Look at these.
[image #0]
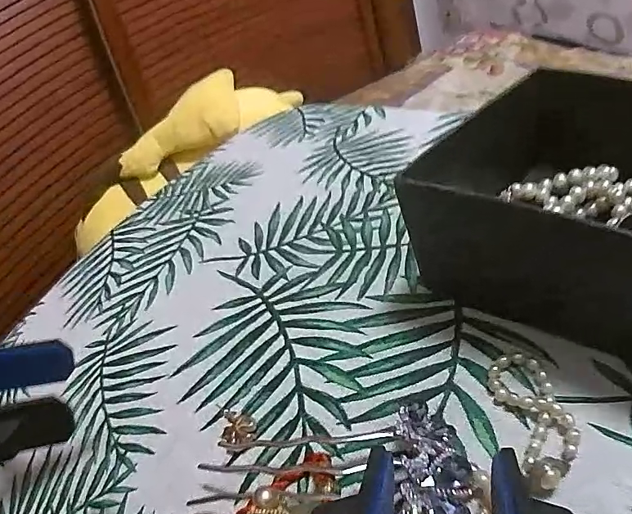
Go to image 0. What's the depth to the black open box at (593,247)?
0.132 metres

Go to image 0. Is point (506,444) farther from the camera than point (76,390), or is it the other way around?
Point (76,390)

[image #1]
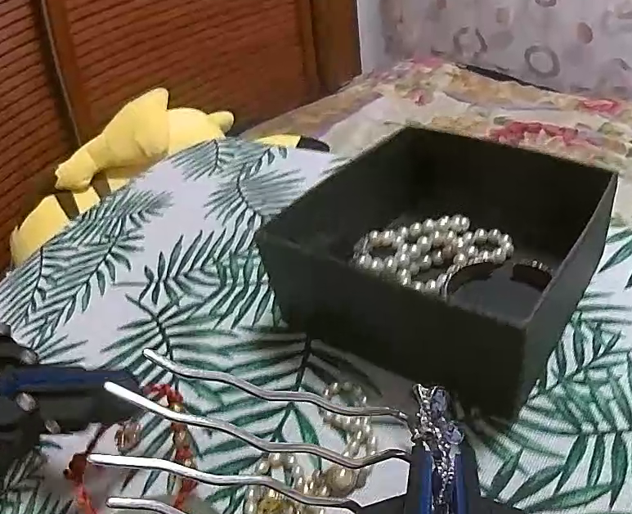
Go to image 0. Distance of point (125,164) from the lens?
0.682 metres

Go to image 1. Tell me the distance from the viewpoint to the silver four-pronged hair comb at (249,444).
0.204 metres

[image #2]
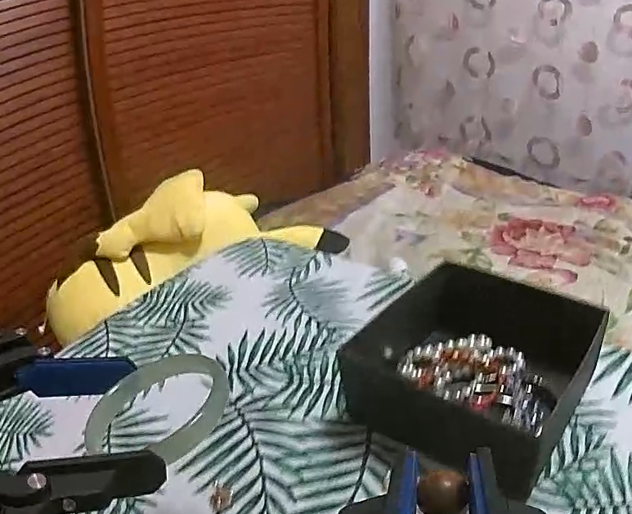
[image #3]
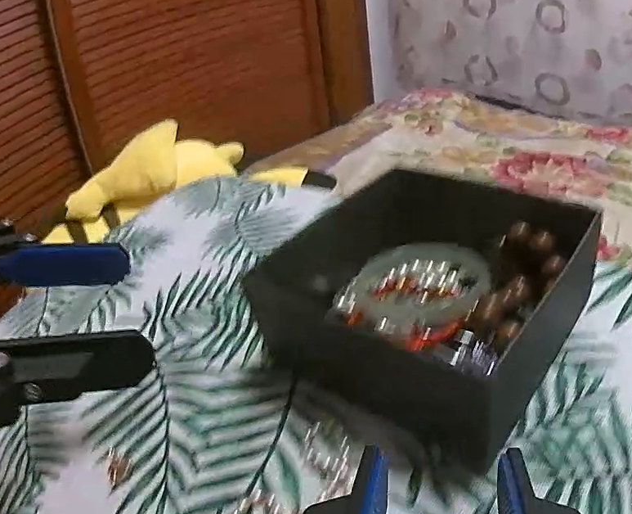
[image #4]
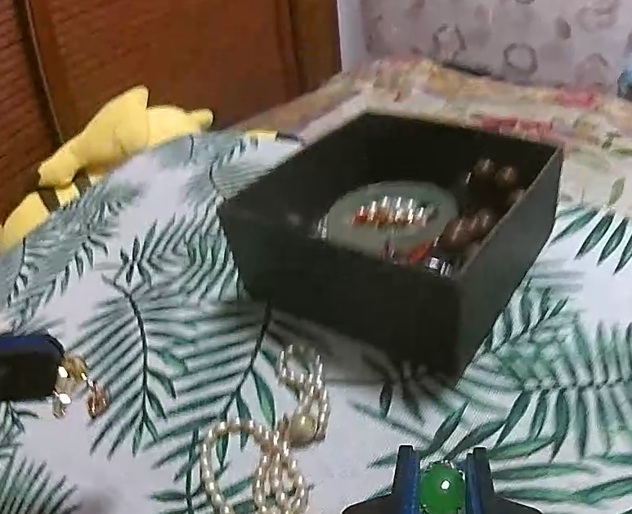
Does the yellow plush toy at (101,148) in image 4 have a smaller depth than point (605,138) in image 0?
No

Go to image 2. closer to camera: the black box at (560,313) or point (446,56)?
The black box at (560,313)

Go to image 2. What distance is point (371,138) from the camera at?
2.593 metres

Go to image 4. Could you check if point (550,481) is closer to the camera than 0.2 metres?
Yes

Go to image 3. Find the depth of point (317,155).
1.145 metres

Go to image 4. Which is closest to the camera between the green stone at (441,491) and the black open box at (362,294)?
The green stone

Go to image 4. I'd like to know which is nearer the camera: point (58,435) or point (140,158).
Point (58,435)

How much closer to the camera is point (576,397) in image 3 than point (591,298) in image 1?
0.031 metres

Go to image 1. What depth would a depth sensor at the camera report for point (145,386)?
0.246 metres

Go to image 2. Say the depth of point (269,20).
1.223 metres

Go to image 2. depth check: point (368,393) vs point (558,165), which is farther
Point (558,165)

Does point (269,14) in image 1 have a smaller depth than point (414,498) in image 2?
No

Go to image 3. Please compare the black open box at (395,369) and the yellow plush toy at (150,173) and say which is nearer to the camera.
The black open box

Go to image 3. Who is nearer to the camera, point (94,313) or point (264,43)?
Point (94,313)

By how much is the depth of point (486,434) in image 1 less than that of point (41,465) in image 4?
0.029 metres

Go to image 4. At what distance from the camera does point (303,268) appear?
0.221 metres

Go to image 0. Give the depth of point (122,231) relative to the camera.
0.380 metres

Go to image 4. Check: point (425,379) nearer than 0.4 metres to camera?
Yes

